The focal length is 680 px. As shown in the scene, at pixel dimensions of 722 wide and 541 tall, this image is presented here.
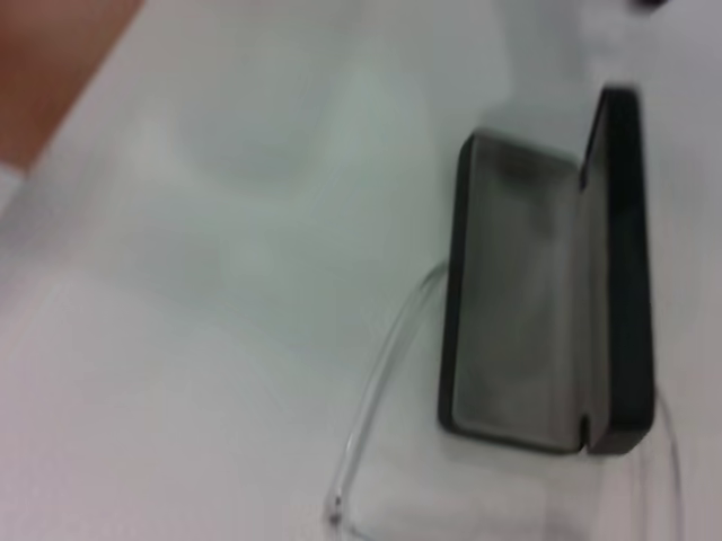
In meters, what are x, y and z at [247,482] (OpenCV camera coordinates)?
(-0.051, 0.088, 0.289)

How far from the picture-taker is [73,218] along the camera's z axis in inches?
11.89

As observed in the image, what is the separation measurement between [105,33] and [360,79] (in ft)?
0.433

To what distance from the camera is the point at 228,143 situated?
0.340m

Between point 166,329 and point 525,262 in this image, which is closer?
point 166,329

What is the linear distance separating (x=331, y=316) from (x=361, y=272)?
0.029m

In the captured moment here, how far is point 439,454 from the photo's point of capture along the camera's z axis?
32.1cm

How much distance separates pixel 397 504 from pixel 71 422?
0.142 metres

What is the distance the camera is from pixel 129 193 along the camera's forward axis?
12.36 inches

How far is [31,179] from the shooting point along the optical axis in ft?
0.991

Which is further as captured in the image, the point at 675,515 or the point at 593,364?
the point at 675,515

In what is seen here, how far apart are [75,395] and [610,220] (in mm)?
233

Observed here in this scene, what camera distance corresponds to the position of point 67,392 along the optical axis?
0.909 ft

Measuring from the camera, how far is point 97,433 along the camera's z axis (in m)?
0.276

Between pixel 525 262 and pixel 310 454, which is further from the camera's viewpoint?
pixel 525 262

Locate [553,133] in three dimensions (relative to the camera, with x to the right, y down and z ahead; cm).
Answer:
(11.2, -8.4, 41.5)

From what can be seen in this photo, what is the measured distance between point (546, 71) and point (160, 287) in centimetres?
27.6

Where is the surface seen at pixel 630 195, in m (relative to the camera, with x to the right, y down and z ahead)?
(0.112, -0.033, 0.295)

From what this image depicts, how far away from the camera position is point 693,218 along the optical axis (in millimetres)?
431

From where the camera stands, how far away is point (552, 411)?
1.107 feet

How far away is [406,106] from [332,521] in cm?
22.3
